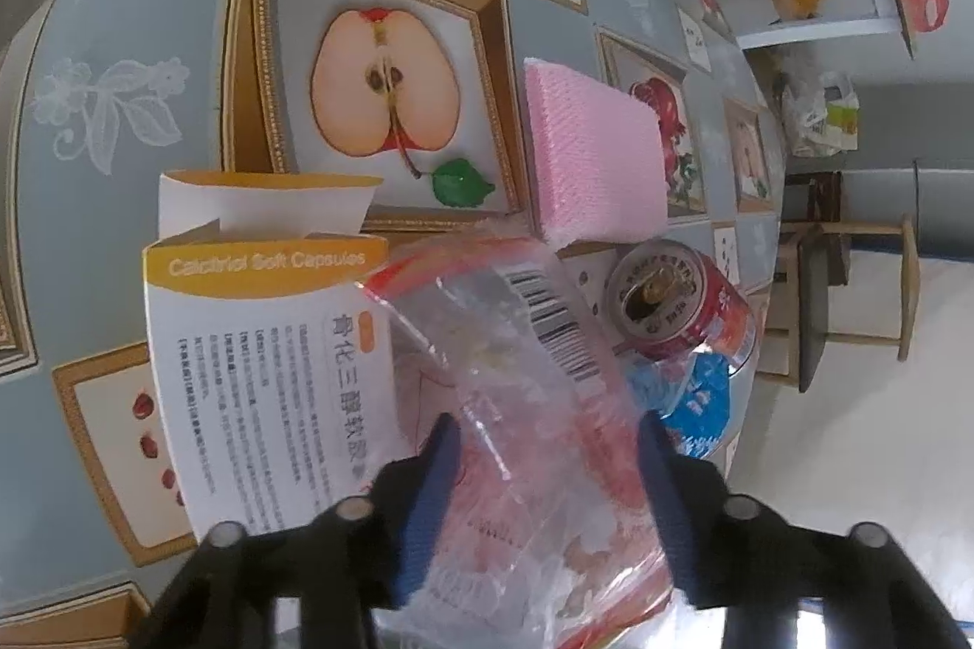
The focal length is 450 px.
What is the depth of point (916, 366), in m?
1.327
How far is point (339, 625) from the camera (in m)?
0.056
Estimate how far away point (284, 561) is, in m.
0.068
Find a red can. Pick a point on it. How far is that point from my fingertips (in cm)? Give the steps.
Where the fingertips would meet: at (551, 430), depth ≈ 13.1 cm
Red can: at (670, 300), depth ≈ 22.7 cm
Forward = object depth - fingertip depth = 22.7 - 13.1 = 9.6 cm
Right of the fingertips ≈ 6.0 cm
Down from the fingertips ≈ -4.1 cm
Total distance = √(forward² + right² + down²) = √(9.6² + 6.0² + (-4.1)²) = 12.0 cm
